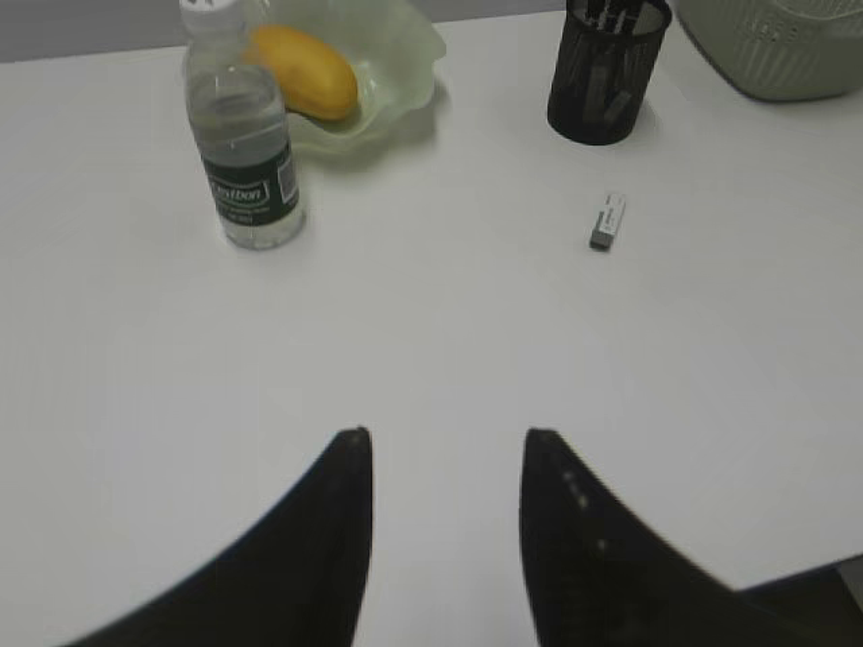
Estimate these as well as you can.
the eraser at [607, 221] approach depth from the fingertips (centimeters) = 40.6
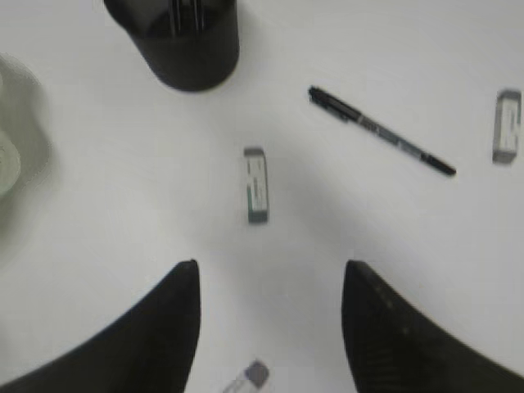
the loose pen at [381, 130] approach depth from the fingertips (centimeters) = 22.7
